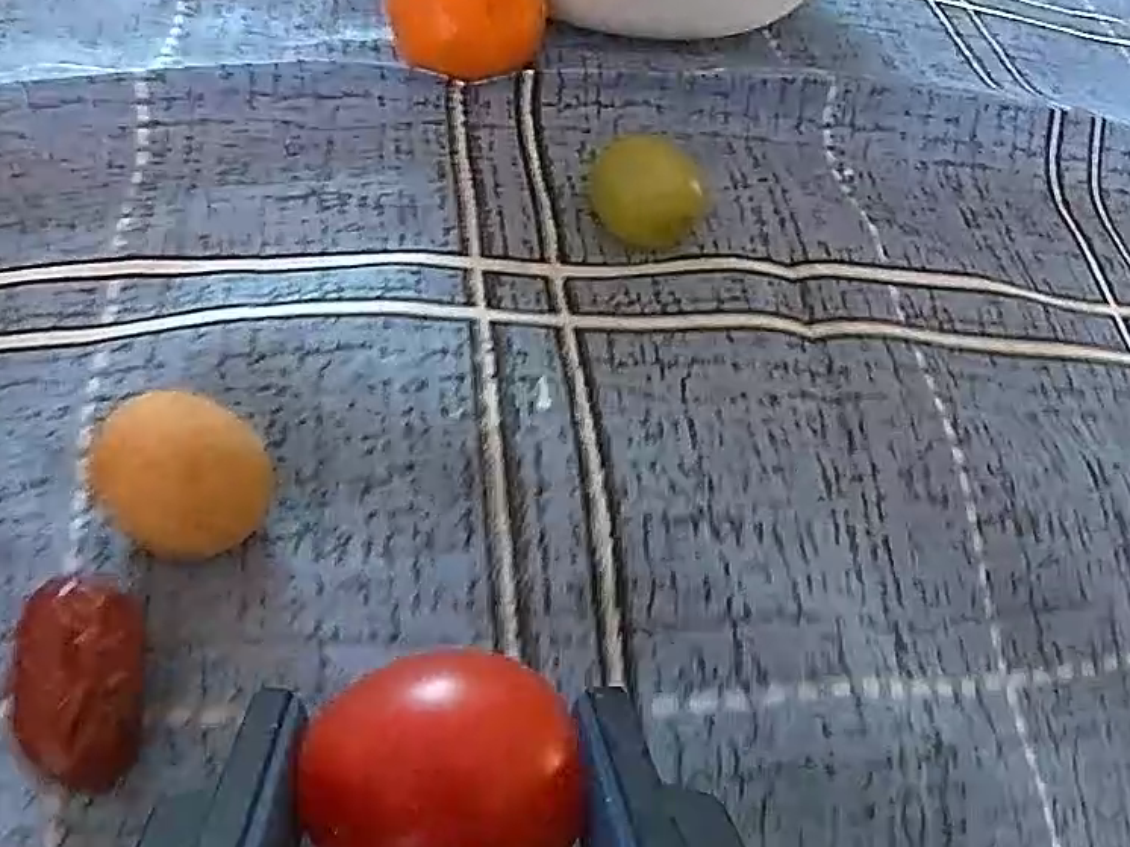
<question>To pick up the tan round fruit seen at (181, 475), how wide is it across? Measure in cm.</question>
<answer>I'd say 2.6 cm.</answer>
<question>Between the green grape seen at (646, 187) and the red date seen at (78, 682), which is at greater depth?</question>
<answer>The green grape is farther.</answer>
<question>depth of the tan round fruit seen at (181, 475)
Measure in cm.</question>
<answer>It's roughly 13.1 cm from the lens.</answer>
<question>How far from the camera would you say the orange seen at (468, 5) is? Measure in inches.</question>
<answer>Its depth is about 7.0 in.</answer>
